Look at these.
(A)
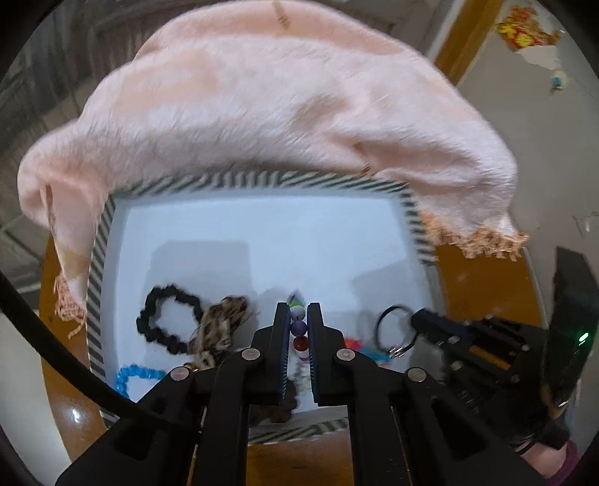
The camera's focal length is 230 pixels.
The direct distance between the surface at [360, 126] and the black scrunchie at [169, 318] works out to 10.5 inches.
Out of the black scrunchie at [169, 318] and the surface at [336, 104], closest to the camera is the black scrunchie at [169, 318].
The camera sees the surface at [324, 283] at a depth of 8.5 inches.
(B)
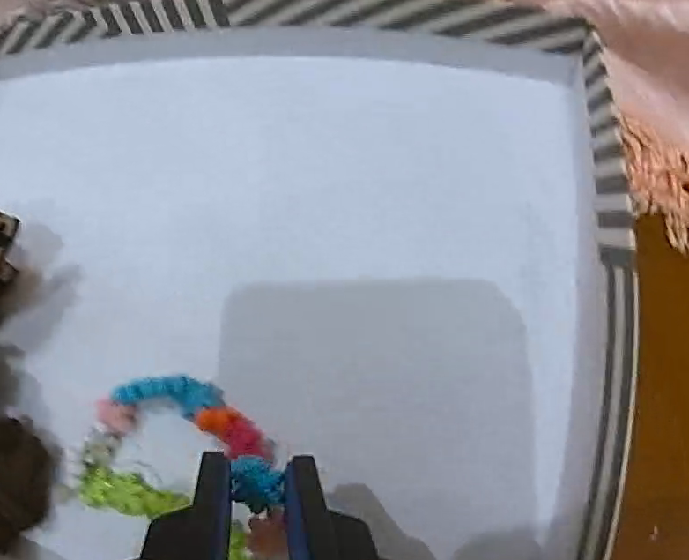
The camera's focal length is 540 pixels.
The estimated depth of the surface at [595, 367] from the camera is 5.6 inches.
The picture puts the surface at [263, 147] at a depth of 7.9 inches.
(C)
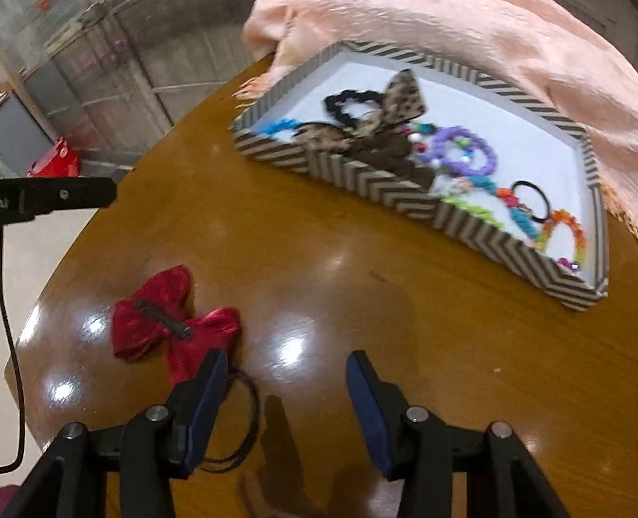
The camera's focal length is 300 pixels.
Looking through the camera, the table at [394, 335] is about 6.8 inches away.
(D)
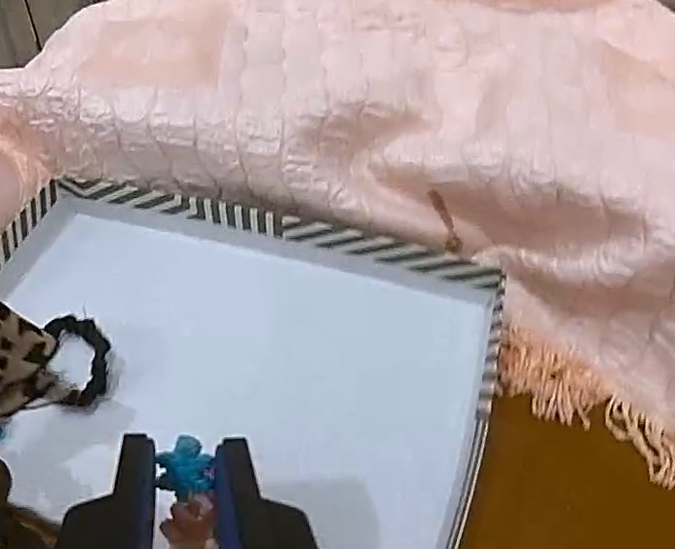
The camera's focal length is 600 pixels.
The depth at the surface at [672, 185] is 11.9 inches.
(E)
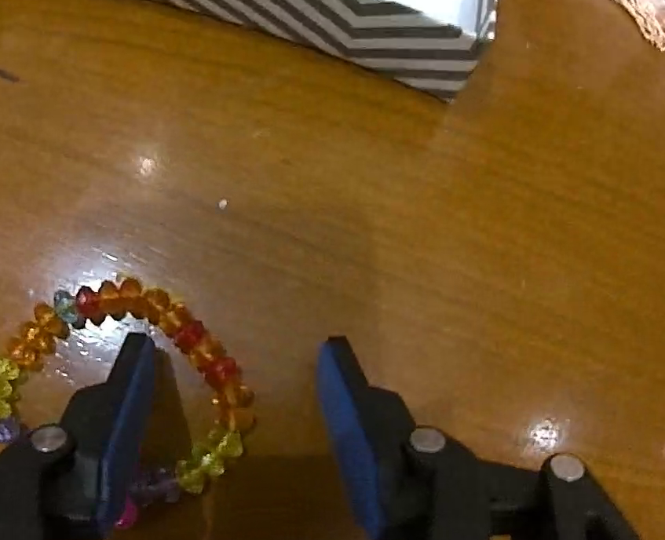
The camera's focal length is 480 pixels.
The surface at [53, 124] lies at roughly 5.4 inches from the camera.
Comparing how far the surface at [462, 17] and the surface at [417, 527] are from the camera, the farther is the surface at [462, 17].
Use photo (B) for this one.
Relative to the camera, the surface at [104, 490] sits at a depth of 5.7 inches.
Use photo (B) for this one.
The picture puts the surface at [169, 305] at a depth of 6.9 inches.
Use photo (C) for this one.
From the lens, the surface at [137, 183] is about 10.8 inches away.
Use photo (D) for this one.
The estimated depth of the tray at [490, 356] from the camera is 12.9 inches.
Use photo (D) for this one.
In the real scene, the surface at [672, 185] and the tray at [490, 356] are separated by 5.7 inches, point to point.
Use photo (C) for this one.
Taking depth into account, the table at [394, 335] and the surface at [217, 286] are 4.9 inches apart.
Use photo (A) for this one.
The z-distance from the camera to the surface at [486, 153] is 7.8 inches.
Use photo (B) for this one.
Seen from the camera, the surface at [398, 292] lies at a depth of 6.6 inches.
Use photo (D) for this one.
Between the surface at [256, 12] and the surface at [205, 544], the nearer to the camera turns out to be the surface at [205, 544].
